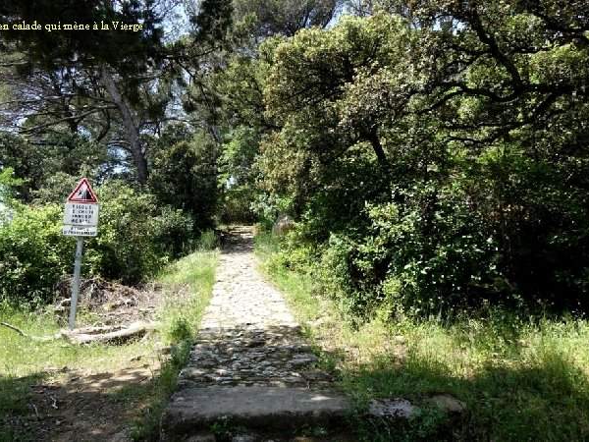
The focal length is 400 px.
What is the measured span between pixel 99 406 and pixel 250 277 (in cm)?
608

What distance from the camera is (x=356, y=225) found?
283 inches

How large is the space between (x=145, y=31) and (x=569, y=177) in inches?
264

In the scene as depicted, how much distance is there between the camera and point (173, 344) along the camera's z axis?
519cm

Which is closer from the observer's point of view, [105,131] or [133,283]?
[133,283]

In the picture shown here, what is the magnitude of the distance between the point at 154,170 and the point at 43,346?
11.3 m

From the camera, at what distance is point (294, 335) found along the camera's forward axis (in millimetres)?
5576

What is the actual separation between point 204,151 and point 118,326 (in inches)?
518

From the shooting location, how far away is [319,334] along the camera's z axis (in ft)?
18.5

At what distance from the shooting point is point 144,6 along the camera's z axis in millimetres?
4978

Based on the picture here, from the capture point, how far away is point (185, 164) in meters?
15.9

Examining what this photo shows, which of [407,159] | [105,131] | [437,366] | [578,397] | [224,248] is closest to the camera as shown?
[578,397]

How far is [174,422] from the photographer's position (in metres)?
3.07

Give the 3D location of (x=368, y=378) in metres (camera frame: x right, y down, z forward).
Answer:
(0.71, 1.51, 3.90)

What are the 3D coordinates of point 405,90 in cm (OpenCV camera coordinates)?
(172, -202, 634)

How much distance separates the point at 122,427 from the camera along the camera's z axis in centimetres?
325

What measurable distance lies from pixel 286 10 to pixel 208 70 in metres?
8.39

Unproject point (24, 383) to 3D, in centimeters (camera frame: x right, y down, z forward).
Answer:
(-285, 171, 408)

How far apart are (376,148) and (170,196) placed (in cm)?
982

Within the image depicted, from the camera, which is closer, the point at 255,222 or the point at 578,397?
the point at 578,397

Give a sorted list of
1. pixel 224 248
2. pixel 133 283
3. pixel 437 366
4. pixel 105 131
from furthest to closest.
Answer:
pixel 105 131
pixel 224 248
pixel 133 283
pixel 437 366

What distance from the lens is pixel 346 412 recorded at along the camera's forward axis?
3246 millimetres

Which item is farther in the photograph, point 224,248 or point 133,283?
point 224,248
